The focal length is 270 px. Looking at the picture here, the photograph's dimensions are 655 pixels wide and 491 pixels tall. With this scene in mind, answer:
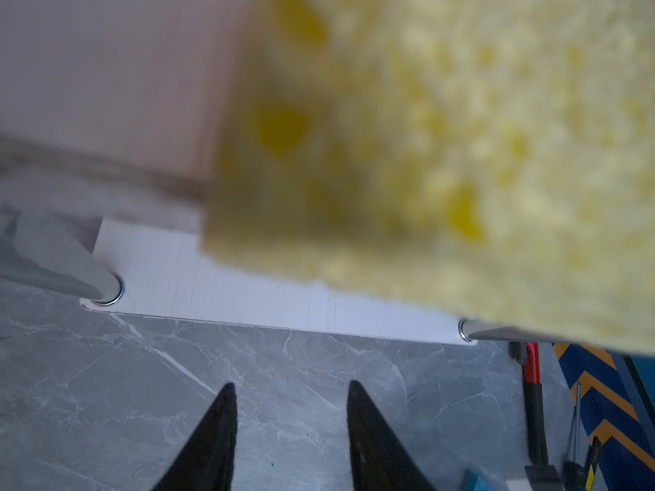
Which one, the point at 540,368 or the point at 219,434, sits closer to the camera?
the point at 219,434

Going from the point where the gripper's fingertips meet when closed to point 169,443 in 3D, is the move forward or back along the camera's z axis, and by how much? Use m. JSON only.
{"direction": "forward", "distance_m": 0.187}

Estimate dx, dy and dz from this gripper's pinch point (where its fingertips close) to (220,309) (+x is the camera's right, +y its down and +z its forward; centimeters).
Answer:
(-10.4, 1.5, 18.7)

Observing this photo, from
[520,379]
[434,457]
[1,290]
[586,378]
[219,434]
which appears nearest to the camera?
[219,434]

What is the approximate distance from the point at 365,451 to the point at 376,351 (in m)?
0.355

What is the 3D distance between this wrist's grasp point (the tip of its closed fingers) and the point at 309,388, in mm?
298

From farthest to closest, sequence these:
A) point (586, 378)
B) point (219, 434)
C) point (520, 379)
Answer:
1. point (586, 378)
2. point (520, 379)
3. point (219, 434)

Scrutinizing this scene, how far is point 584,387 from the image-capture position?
0.623 meters

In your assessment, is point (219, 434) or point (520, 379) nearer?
point (219, 434)

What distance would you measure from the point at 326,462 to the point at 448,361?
9.63 inches

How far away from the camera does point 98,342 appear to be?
0.275 metres

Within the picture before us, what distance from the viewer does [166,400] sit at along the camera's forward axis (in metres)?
0.291

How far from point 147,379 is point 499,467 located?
20.70 inches

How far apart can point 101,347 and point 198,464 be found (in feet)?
1.033

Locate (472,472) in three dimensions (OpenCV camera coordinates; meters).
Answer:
(0.209, 0.312, 0.439)

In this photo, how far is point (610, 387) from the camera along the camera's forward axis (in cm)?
58.8

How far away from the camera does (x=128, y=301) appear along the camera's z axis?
0.246m

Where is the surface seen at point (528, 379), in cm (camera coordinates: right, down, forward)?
(34.5, 21.9, 53.2)

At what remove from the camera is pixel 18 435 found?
0.230 meters

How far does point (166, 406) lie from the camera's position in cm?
28.9

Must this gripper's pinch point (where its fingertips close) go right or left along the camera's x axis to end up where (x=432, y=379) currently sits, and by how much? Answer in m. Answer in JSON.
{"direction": "right", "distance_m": 0.171}

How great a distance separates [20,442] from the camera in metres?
0.229

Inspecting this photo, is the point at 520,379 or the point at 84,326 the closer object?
the point at 84,326

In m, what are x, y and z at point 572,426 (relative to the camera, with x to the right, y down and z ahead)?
(0.435, 0.304, 0.560)

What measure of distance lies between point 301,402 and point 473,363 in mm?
311

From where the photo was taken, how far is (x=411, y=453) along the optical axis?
0.404 metres

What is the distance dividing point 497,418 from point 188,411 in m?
0.479
